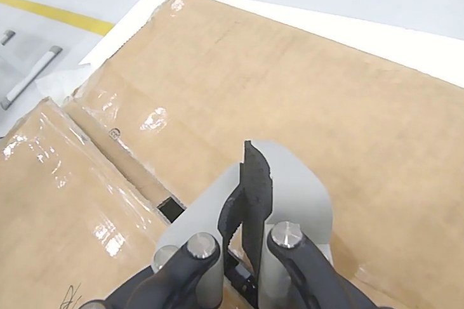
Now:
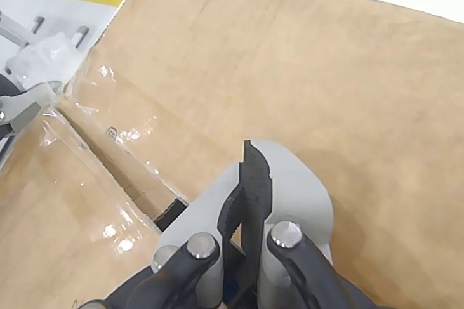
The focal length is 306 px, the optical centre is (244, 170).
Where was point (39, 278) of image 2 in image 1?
[33, 267]
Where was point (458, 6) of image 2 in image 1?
[416, 69]
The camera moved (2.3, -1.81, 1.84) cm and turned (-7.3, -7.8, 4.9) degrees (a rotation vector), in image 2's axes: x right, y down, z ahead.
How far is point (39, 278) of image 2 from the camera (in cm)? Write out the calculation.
Match in image 1: (33, 267)
Lens distortion: small
With the camera's turn undone = (33, 267) rotated by (7.3, 7.8, -4.9) degrees = (101, 234)
Shift in x = 101 - 39 = 62 px
Pixels from centre = 101 - 244 = -143 px
Depth = (focal length * move right - pixels from centre * move ahead) / shift = (306 * 2.3 - (-143) * 1.84) / 62 = (703.8 - (-263.12)) / 62 = 966.92 / 62 = 15.6 cm
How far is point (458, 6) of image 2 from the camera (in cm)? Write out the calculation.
Match in image 1: (416, 69)
Lens distortion: too large to triangulate
Depth ~ 24.9 cm
